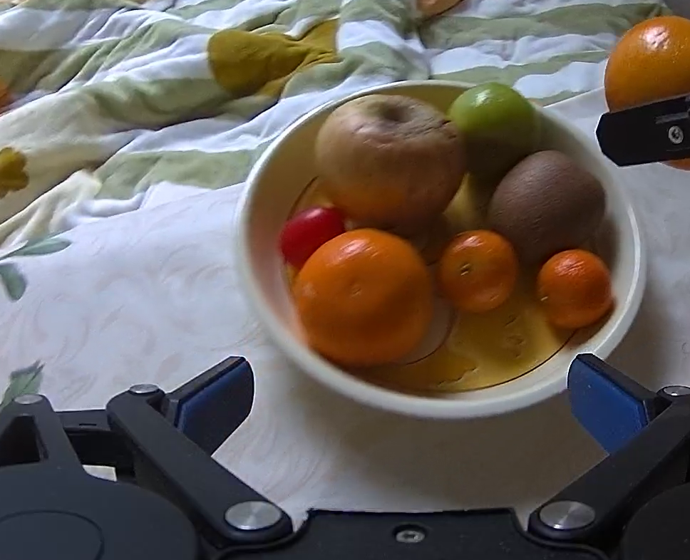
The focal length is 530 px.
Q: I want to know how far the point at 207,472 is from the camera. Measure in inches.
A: About 3 in.
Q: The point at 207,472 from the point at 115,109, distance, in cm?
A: About 62 cm.
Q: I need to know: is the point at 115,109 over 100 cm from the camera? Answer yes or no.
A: No.
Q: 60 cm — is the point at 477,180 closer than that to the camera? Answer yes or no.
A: Yes.
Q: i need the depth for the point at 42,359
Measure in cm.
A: About 25 cm.
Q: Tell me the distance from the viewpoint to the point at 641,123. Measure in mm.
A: About 129 mm.
